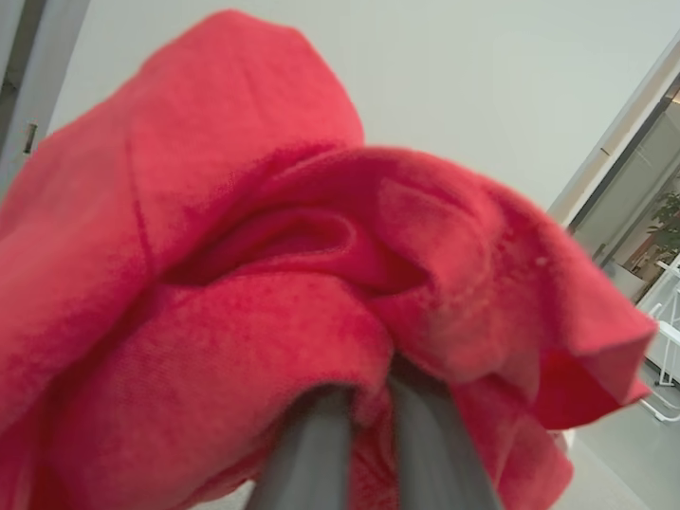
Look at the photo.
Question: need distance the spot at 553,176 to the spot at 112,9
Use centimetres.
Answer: 69.5

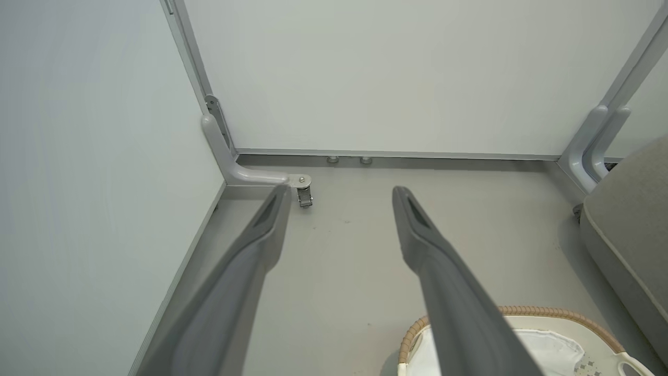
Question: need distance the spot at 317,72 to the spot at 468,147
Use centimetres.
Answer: 45.8

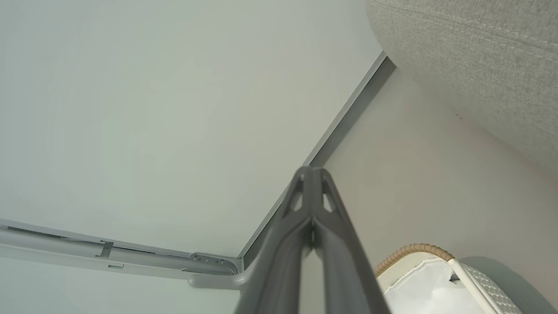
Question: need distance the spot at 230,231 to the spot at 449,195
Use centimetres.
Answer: 65.8

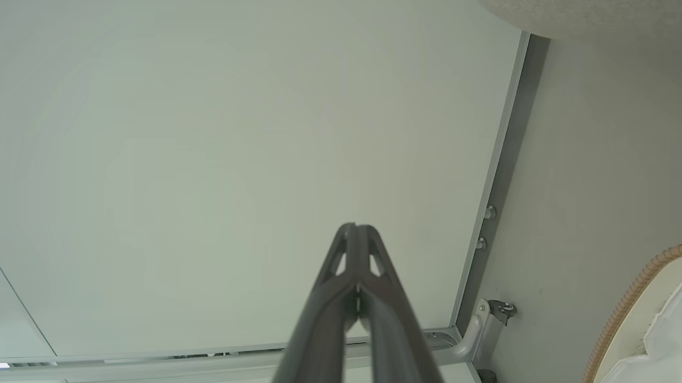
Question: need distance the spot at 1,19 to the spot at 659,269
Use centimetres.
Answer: 95.2

